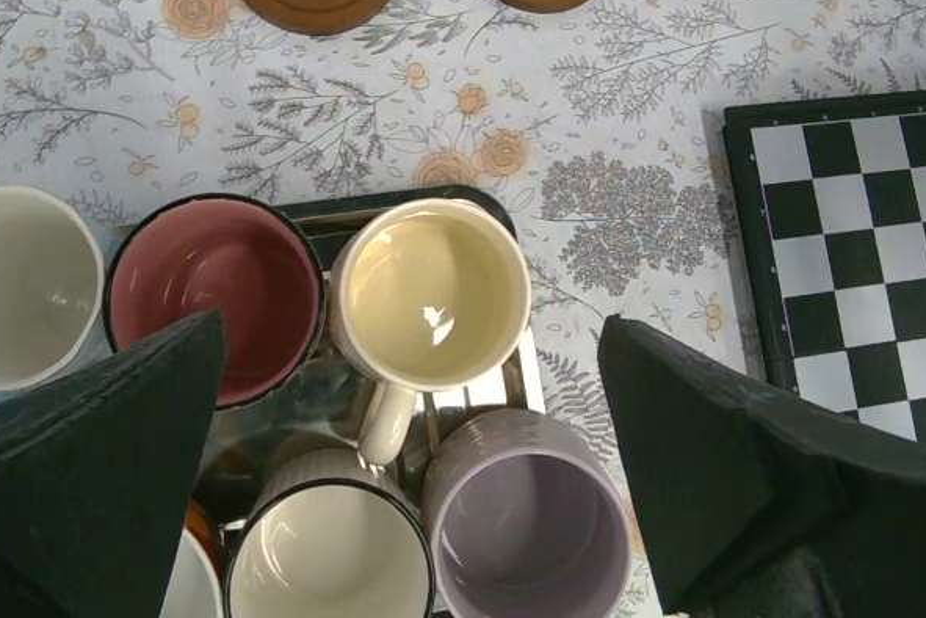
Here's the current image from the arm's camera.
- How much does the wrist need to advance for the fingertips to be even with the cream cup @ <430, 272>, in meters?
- 0.160 m
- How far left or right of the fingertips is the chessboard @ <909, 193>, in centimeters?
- right: 31.7 cm
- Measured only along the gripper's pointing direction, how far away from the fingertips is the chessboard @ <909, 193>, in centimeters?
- 22.2 cm
